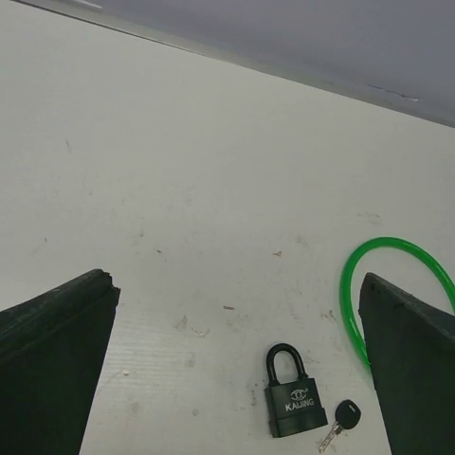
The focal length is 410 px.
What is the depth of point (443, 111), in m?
0.698
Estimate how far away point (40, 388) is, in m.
0.098
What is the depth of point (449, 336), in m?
0.087
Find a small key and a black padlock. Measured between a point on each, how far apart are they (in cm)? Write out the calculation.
Small key: at (346, 414), depth ≈ 44.3 cm
Black padlock: at (296, 409), depth ≈ 40.6 cm
Offset across the image ≈ 6.3 cm
Depth offset = 44.3 - 40.6 = 3.7 cm
Straight-line distance = √(offset across the image² + depth offset²) = √(6.3² + 3.7²) = 7.3 cm
